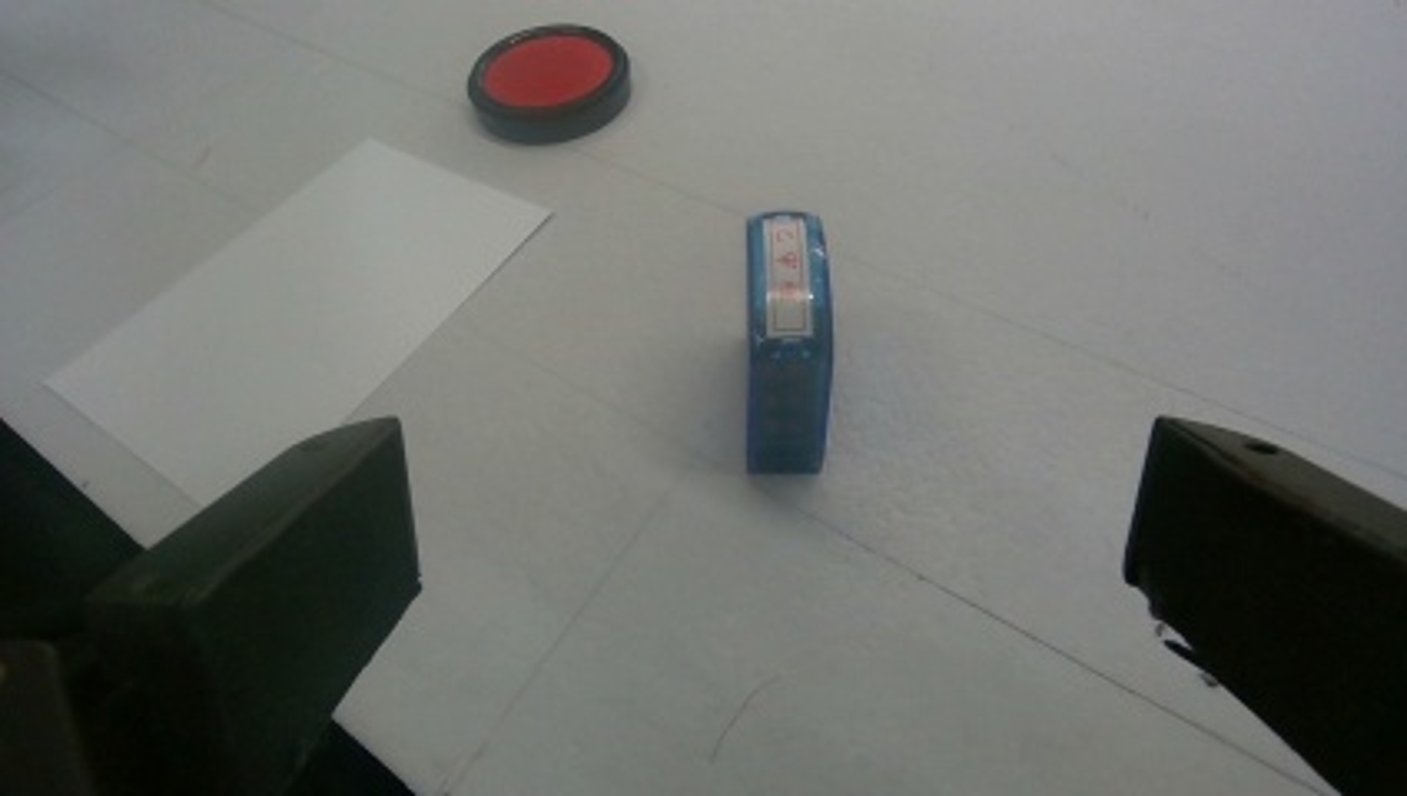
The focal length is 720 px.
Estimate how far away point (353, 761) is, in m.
0.169
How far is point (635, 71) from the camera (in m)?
0.320
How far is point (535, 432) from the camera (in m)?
0.216
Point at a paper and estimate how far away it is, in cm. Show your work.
Pixel: (247, 359)
Endpoints: (132, 449), (477, 185)
Apparent size = √((477 − 132)² + (449 − 185)²) = 434 px
True size ≈ 14.6 cm
Depth = focal length × true size ÷ apparent size = 720 × 14.6 ÷ 434 = 24.2 cm
